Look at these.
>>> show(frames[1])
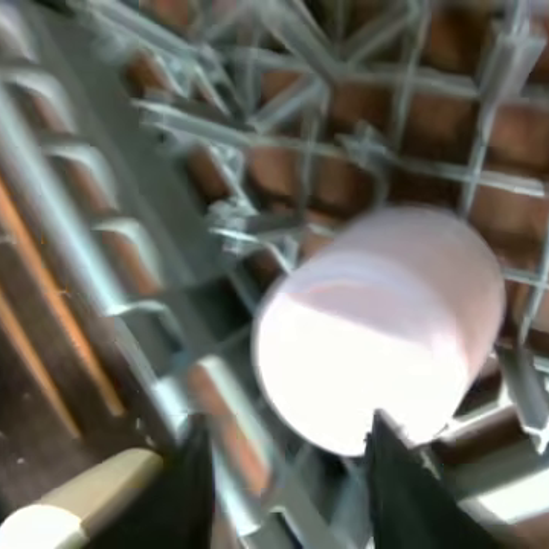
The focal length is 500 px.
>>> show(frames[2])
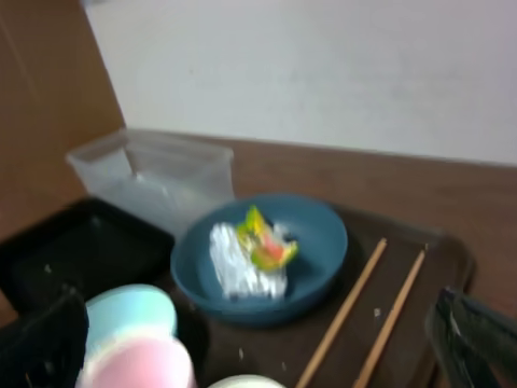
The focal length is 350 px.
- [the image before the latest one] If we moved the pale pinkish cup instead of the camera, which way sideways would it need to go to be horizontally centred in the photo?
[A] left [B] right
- A
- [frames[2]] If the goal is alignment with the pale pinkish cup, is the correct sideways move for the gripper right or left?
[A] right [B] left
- B
